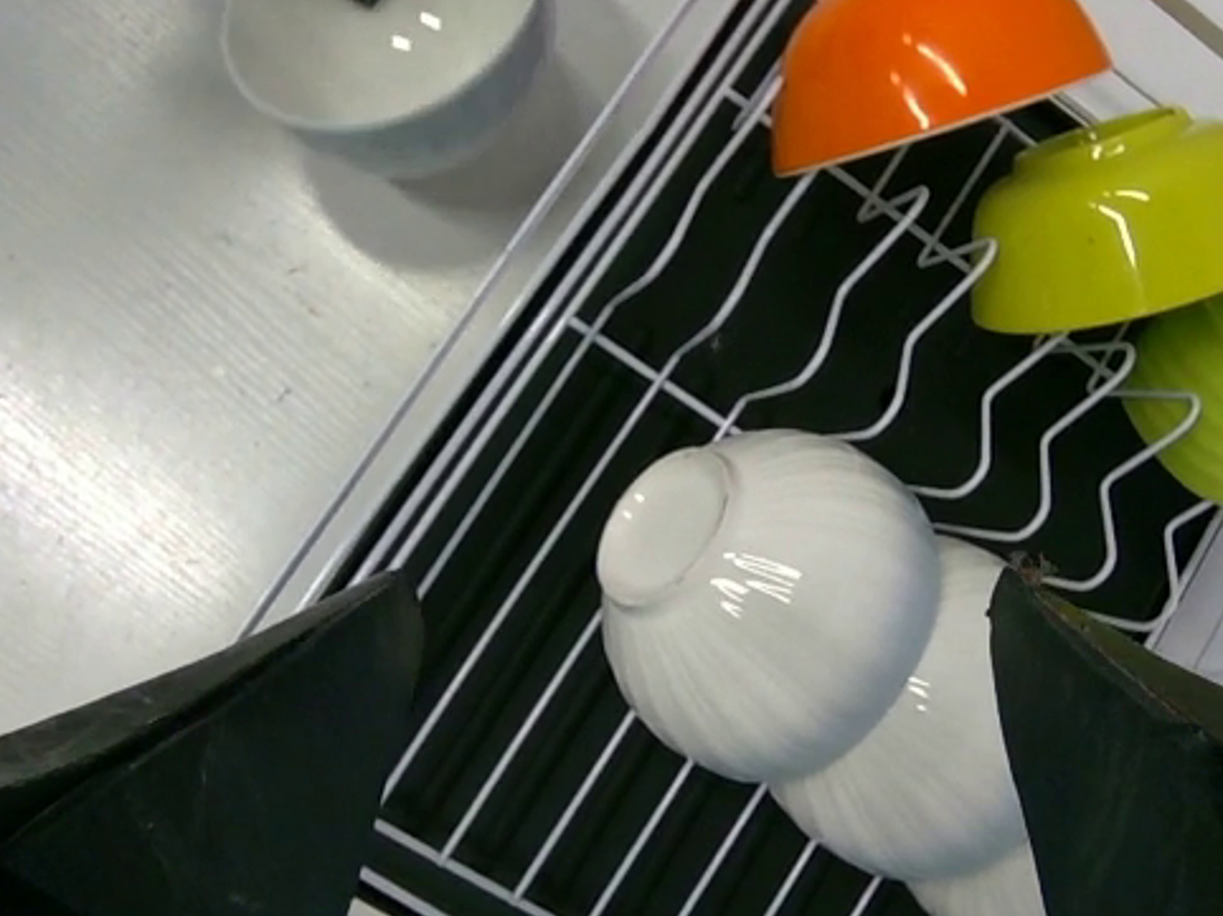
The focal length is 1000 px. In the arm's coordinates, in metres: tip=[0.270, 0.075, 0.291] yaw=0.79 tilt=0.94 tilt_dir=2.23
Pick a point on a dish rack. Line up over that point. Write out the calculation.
Dish rack: pixel (582, 815)
Spot straight below the gripper: (632, 562)
Gap right in the picture ≈ -0.012 m
Gap up in the picture ≈ -0.097 m
Picture right, in the arm's axes = (cos(yaw), sin(yaw)) = (cos(0.79), sin(0.79)) = (0.704, 0.710)
Picture up, in the arm's axes = (-sin(yaw), cos(yaw)) = (-0.710, 0.704)
Move = gap right × picture right + gap up × picture up = -0.012 × (0.704, 0.710) + (-0.097) × (-0.710, 0.704) = (0.060, -0.077) m
Target = tip + move = (0.270, 0.075) + (0.060, -0.077) = (0.330, -0.002) m
Length of the move = √(0.060² + (-0.077)²) = 0.098 m
Lined up before moving (within 0.02 m)? 0.098 ≥ 0.02, so no
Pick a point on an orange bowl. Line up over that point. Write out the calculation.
Orange bowl: pixel (937, 34)
Spot straight below the gripper: (632, 562)
Gap right in the picture ≈ 0.088 m
Gap up in the picture ≈ 0.158 m
Picture right, in the arm's axes = (cos(yaw), sin(yaw)) = (cos(0.79), sin(0.79)) = (0.704, 0.710)
Picture up, in the arm's axes = (-sin(yaw), cos(yaw)) = (-0.710, 0.704)
Move = gap right × picture right + gap up × picture up = 0.088 × (0.704, 0.710) + 0.158 × (-0.710, 0.704) = (-0.050, 0.174) m
Target = tip + move = (0.270, 0.075) + (-0.050, 0.174) = (0.220, 0.249) m
Length of the move = √((-0.050)² + 0.174²) = 0.181 m
Lined up before moving (within 0.02 m)? 0.181 ≥ 0.02, so no
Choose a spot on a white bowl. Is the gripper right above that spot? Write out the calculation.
White bowl: pixel (770, 569)
Spot straight below the gripper: (632, 562)
Gap right in the picture ≈ 0.038 m
Gap up in the picture ≈ -0.002 m
Picture right, in the arm's axes = (cos(yaw), sin(yaw)) = (cos(0.79), sin(0.79)) = (0.704, 0.710)
Picture up, in the arm's axes = (-sin(yaw), cos(yaw)) = (-0.710, 0.704)
Move = gap right × picture right + gap up × picture up = 0.038 × (0.704, 0.710) + (-0.002) × (-0.710, 0.704) = (0.028, 0.026) m
Target = tip + move = (0.270, 0.075) + (0.028, 0.026) = (0.298, 0.101) m
Length of the move = √(0.028² + 0.026²) = 0.038 m
Lined up (within 0.02 m)? 0.038 ≥ 0.02, so no
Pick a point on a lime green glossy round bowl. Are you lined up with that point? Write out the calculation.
Lime green glossy round bowl: pixel (1140, 214)
Spot straight below the gripper: (632, 562)
Gap right in the picture ≈ 0.158 m
Gap up in the picture ≈ 0.109 m
Picture right, in the arm's axes = (cos(yaw), sin(yaw)) = (cos(0.79), sin(0.79)) = (0.704, 0.710)
Picture up, in the arm's axes = (-sin(yaw), cos(yaw)) = (-0.710, 0.704)
Move = gap right × picture right + gap up × picture up = 0.158 × (0.704, 0.710) + 0.109 × (-0.710, 0.704) = (0.034, 0.189) m
Target = tip + move = (0.270, 0.075) + (0.034, 0.189) = (0.304, 0.264) m
Length of the move = √(0.034² + 0.189²) = 0.192 m
Lined up (within 0.02 m)? 0.192 ≥ 0.02, so no
